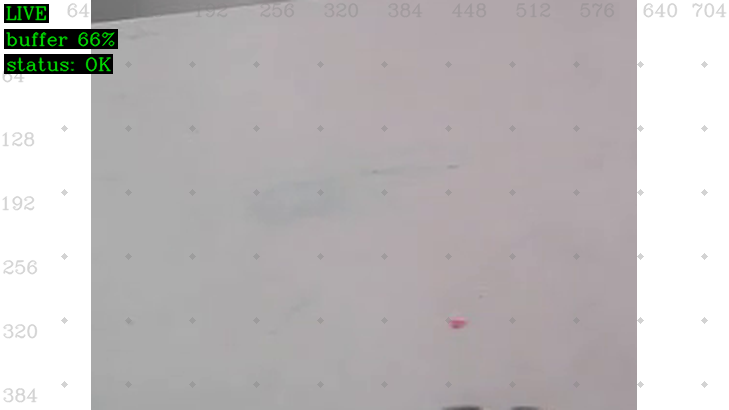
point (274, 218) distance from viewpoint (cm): 49.4
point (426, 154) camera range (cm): 52.7
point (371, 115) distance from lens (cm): 57.3
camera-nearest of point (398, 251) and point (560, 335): point (560, 335)
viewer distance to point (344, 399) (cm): 38.0
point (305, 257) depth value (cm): 46.4
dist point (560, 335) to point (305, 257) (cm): 13.4
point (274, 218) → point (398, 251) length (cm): 7.4
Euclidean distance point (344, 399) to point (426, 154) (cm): 18.5
